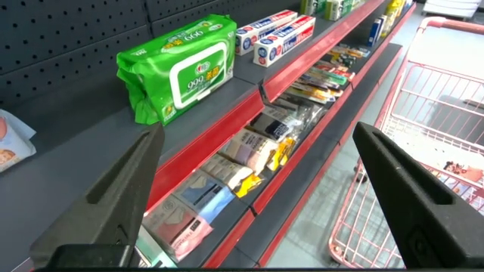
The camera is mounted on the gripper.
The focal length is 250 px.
> Someone behind the camera has a finger on the cart. Should I tell them to slide it left or right to reach the green pack?
Options: right | left
left
> If this photo were converted to a disparity image with closer points shown lighter, which would be lighter, the cart or the green pack?
Options: the green pack | the cart
the green pack
> Pushing the green pack over toward the cart: left or right, camera view?
Options: left | right
right
> Suppose someone stood far beyond both objects, looking straight back toward the camera. Which would be nearer to them, the green pack or the cart?
Options: the cart | the green pack
the cart
